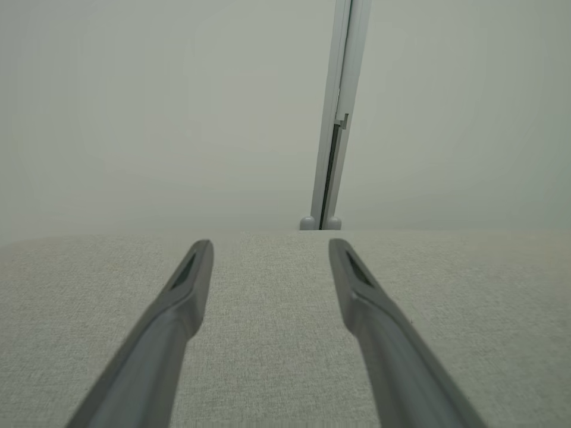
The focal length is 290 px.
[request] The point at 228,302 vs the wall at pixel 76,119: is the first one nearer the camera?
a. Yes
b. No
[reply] a.
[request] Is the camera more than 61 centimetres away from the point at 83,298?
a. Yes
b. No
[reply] b.
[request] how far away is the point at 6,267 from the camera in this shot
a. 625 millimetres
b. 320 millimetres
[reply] b.
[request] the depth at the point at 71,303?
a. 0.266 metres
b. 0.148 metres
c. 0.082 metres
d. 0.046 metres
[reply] a.
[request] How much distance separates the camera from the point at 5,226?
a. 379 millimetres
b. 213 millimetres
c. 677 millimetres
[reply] c.
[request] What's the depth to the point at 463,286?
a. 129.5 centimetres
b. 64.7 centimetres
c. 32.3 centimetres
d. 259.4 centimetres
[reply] c.
